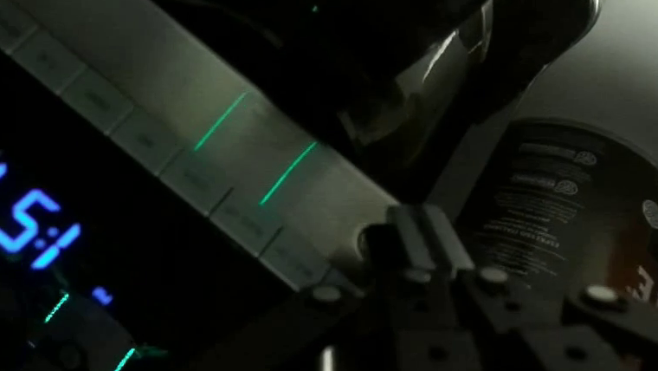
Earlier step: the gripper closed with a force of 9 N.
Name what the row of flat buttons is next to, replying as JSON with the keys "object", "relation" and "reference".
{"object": "row of flat buttons", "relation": "next to", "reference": "dark display panel"}
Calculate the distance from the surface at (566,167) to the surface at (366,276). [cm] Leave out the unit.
24.5
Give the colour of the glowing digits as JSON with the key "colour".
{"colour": "blue"}
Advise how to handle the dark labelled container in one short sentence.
Grip it gently around its sides and keep it steady while lifting.
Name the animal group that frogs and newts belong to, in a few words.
Amphibians
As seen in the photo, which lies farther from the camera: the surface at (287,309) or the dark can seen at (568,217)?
dark can seen at (568,217)
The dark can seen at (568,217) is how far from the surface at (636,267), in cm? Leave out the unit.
4.5
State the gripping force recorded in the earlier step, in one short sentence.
The gripper closed with a force of 9 N.
